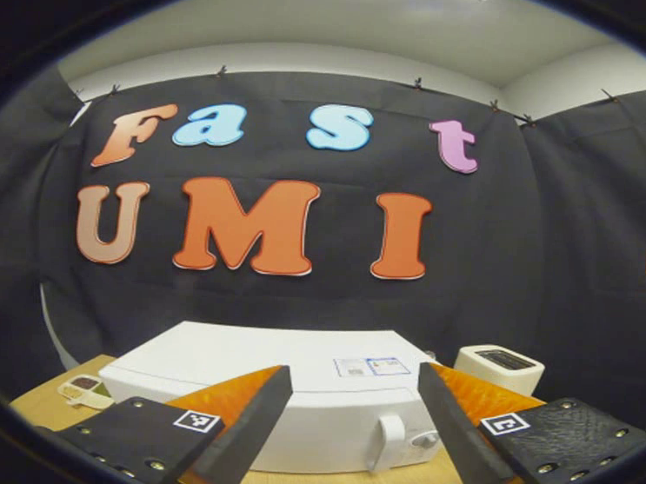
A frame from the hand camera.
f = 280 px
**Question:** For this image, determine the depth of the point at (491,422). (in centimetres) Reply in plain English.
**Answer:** From the viewpoint of this photo, the point at (491,422) is 5.5 cm away.

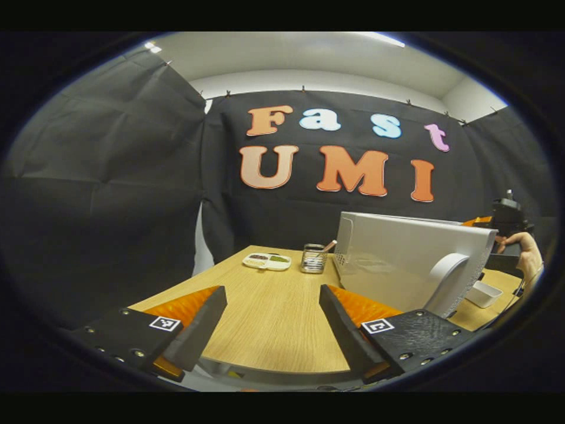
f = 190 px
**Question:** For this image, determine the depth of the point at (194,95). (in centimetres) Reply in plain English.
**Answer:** From the viewpoint of this photo, the point at (194,95) is 90.4 cm away.

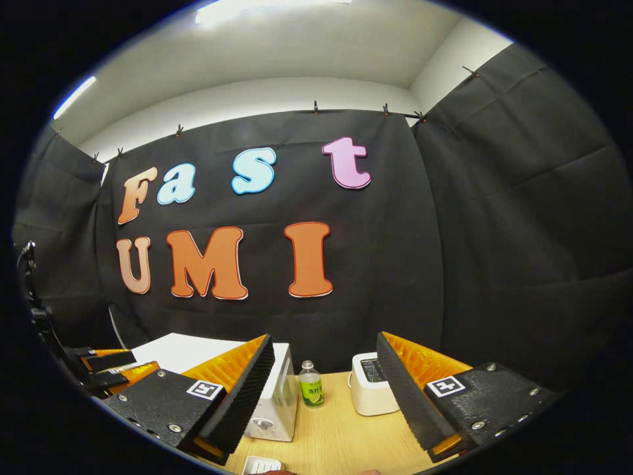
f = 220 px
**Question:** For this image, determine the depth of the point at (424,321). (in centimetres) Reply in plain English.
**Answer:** From the viewpoint of this photo, the point at (424,321) is 73.2 cm away.

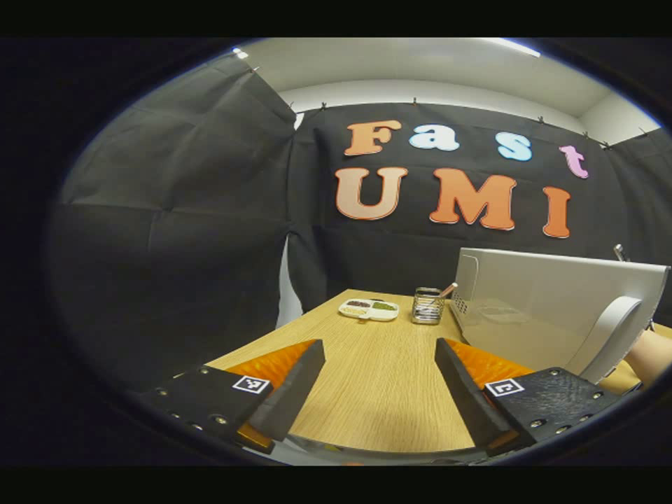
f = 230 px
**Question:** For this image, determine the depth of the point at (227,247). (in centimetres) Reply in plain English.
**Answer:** From the viewpoint of this photo, the point at (227,247) is 79.6 cm away.

